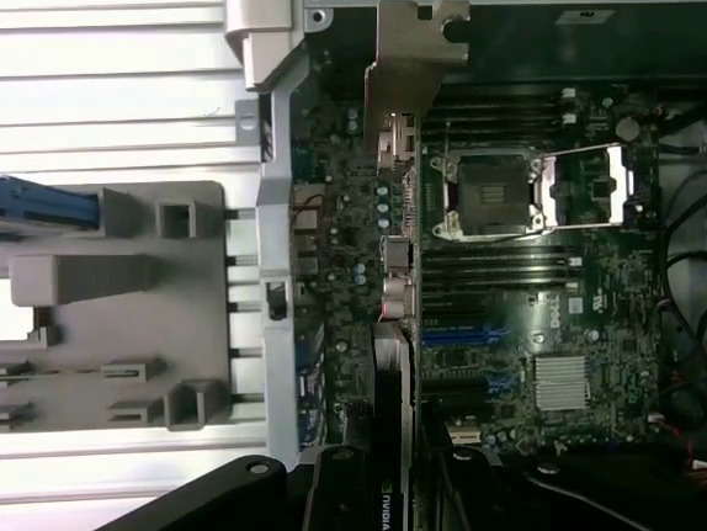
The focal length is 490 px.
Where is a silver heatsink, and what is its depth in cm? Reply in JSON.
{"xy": [561, 376], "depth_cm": 40.2}
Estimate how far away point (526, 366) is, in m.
0.406
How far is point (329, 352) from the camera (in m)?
0.403
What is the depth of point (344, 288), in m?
0.401
